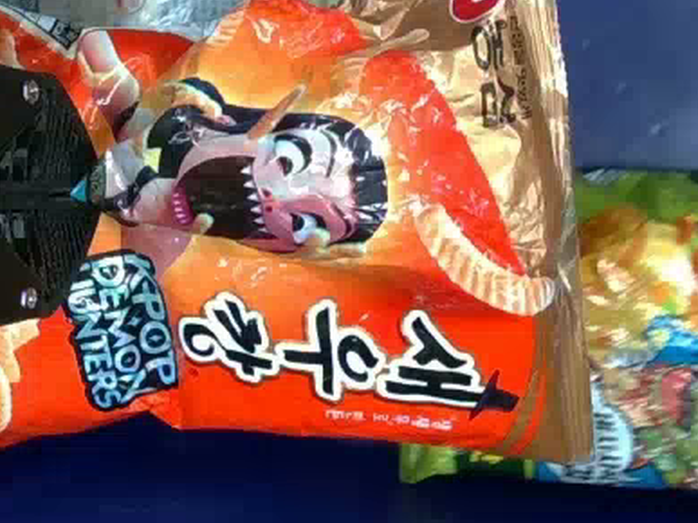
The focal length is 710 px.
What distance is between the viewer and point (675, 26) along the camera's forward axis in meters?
0.224

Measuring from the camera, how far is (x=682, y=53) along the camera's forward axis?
22.5 centimetres

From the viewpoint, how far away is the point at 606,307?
18.8 centimetres

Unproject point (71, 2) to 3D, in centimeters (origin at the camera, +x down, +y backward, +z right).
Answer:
(-7.1, -18.7, -7.6)

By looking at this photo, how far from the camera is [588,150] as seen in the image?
231 millimetres

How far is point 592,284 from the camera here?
0.189 m

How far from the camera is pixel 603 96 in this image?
0.750 ft

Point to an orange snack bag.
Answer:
(294, 357)

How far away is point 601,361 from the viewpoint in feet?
0.620

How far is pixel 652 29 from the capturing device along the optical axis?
0.225 metres

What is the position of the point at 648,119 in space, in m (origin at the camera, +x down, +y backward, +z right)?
(-0.046, -0.229, 0.097)

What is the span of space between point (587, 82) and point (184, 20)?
12.9cm
